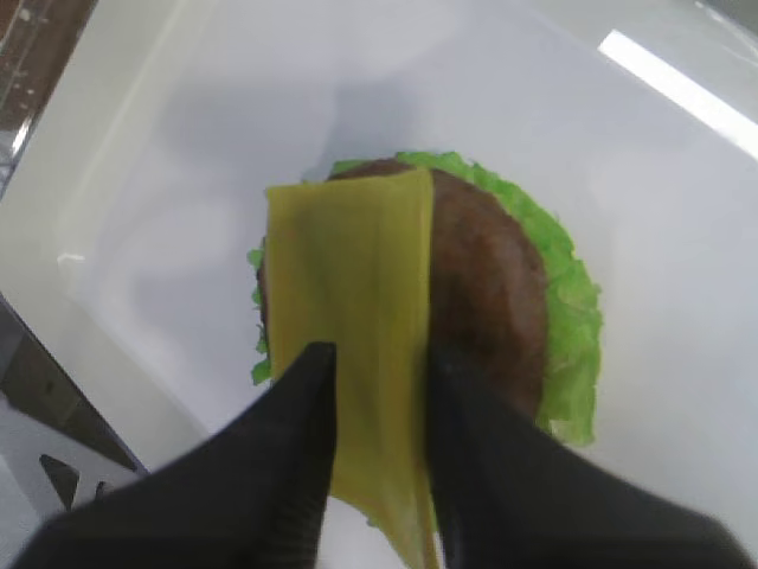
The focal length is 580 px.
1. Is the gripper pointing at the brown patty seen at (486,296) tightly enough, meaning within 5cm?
Yes.
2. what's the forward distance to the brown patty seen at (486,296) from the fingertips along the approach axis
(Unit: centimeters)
3.3cm.
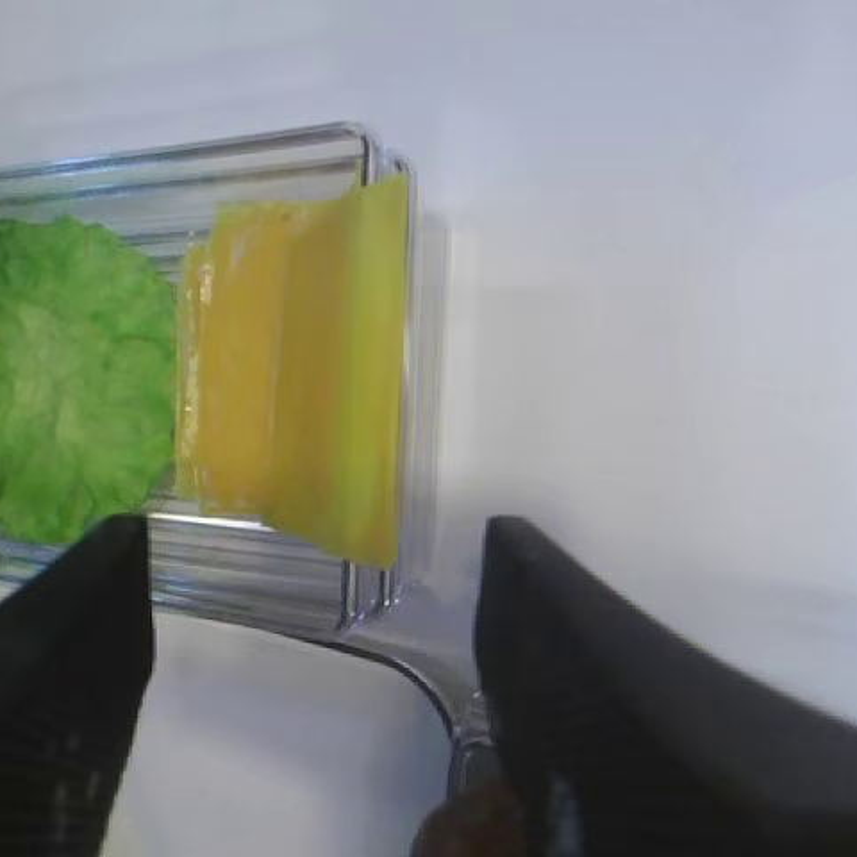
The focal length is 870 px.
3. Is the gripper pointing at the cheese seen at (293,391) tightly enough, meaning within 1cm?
No.
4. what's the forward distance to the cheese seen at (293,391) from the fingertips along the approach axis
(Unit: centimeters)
13.8cm.
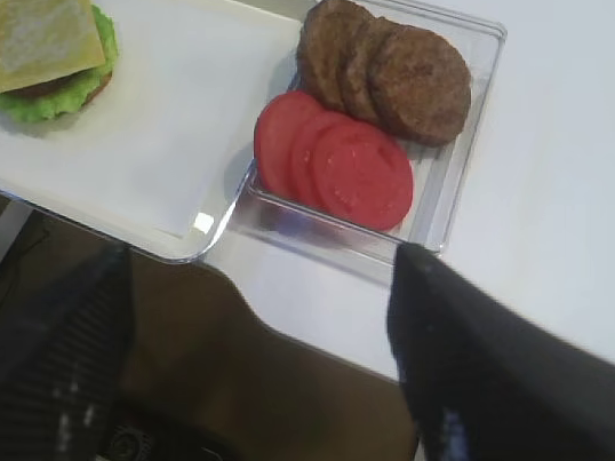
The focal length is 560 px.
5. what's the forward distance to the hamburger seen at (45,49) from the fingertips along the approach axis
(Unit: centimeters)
32.6cm.
